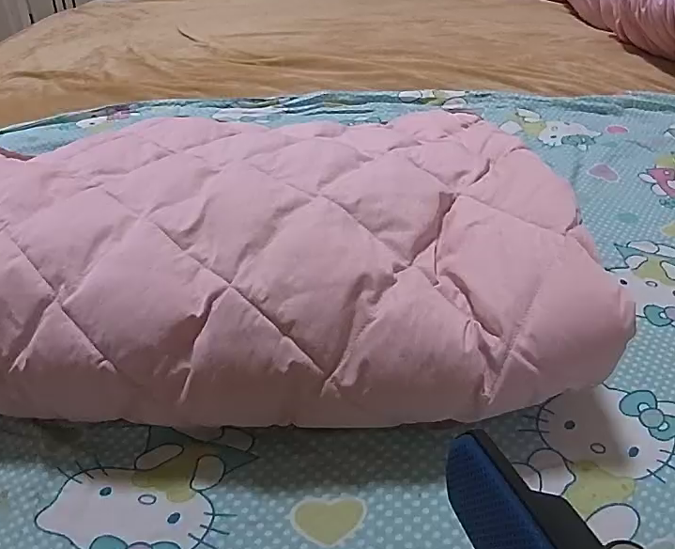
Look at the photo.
**Question:** The point at (360, 537) from the point at (397, 440), distance (inches)?
**Answer:** 2.5 in

**Question:** I'd like the distance from the camera to the point at (97, 246). Use inches.
**Answer:** 11.9 in

**Question:** How much distance separates the camera from the point at (189, 475) (inches)?
**Answer:** 11.7 in

**Question:** the point at (11, 134) vs the point at (427, 34), which is further away
**Answer:** the point at (427, 34)

